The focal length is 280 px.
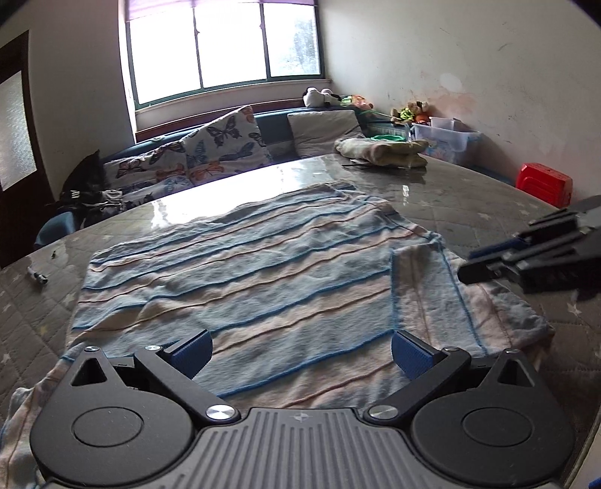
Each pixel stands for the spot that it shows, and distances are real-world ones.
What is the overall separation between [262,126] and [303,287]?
1.985 meters

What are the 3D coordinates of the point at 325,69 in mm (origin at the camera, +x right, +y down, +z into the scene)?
(253, -2222, 2630)

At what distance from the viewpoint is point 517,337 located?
159 millimetres

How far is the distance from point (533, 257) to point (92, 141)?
229.7 cm

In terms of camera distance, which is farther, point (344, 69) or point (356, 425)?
point (344, 69)

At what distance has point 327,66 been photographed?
256.9 centimetres

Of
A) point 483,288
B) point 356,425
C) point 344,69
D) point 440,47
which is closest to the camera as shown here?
point 356,425

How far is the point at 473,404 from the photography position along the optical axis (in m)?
0.055

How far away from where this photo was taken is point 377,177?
0.499 metres

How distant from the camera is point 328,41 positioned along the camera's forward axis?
2357 millimetres

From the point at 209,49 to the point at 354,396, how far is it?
306.8 centimetres

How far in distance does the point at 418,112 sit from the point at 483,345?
2.151 meters

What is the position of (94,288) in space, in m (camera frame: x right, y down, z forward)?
(-0.253, 0.029, 0.272)

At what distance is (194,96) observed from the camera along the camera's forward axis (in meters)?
2.137

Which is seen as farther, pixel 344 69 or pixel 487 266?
pixel 344 69

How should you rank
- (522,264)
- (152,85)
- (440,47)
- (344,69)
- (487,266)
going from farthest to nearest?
(344,69) > (152,85) > (440,47) > (487,266) > (522,264)

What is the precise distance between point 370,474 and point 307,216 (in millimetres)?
348

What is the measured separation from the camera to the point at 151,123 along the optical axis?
205.5 centimetres

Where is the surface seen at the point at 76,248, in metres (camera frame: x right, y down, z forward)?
(-0.418, -0.030, 0.392)

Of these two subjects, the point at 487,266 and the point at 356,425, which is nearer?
the point at 356,425

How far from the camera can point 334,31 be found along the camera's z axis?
86.28 inches

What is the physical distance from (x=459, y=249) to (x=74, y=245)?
2.075ft

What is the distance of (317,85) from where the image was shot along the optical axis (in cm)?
262.1
